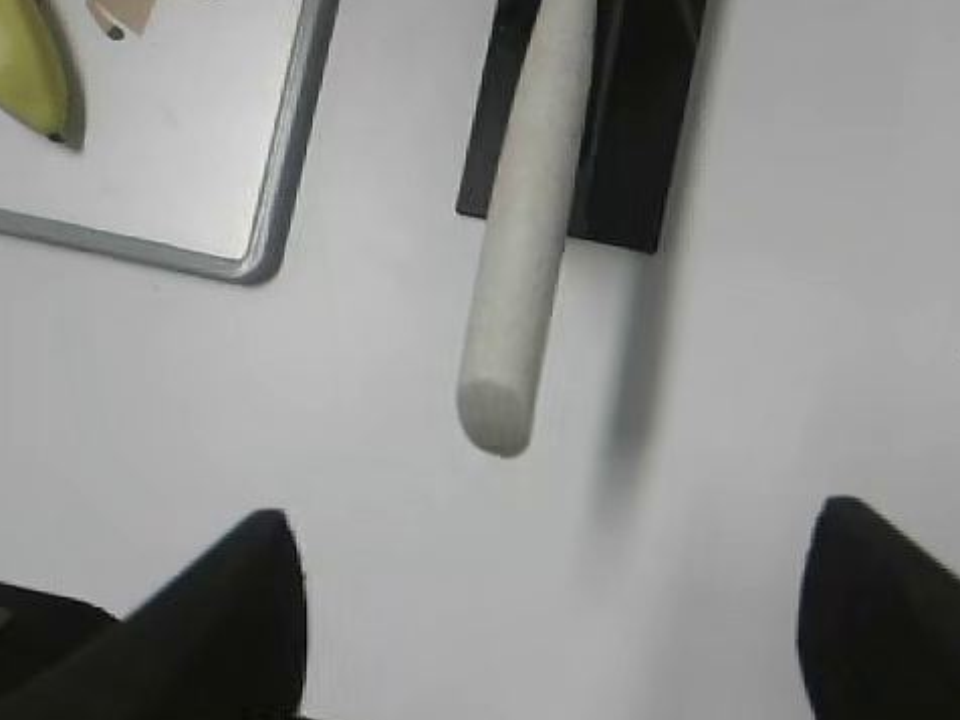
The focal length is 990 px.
Question: Tell me how much farther the gripper must advance to line up with the handle.
Answer: 12.9 centimeters forward.

Question: Work out how much the end effector should move sideways and vertically to point at the handle.
Answer: Move 0.4 centimeters to the left and 1.4 centimeters up to align with the handle.

